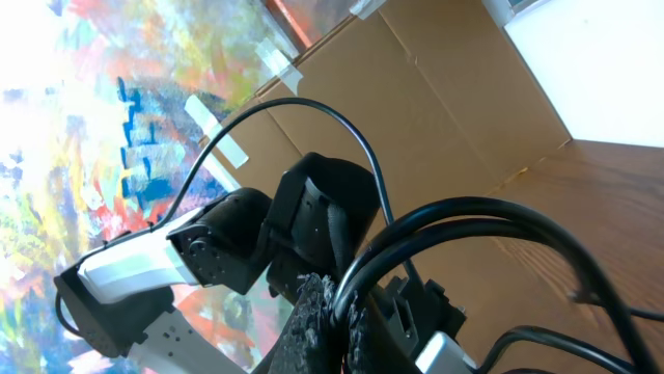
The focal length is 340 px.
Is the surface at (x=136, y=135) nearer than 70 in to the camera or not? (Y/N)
Y
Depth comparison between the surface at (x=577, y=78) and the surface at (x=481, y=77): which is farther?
the surface at (x=481, y=77)
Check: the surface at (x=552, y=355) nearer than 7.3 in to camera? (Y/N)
N
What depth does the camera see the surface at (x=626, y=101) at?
25.5 in
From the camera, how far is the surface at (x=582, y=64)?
27.3 in
